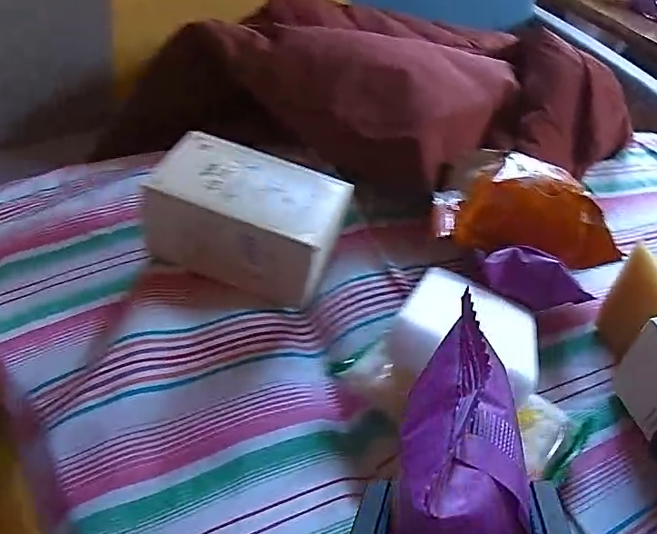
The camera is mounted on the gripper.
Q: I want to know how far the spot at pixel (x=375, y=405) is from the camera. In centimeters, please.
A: The camera is 23.7 centimeters from the spot at pixel (x=375, y=405).
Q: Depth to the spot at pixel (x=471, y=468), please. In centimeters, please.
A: Roughly 9.4 centimeters from the viewpoint.
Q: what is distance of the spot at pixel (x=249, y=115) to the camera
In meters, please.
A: Somewhere near 0.406 meters.
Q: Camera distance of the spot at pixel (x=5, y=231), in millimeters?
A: 329 millimeters or so.
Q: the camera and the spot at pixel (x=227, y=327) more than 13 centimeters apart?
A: yes
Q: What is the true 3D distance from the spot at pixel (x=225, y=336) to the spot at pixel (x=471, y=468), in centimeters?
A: It comes to 19.1 centimeters.
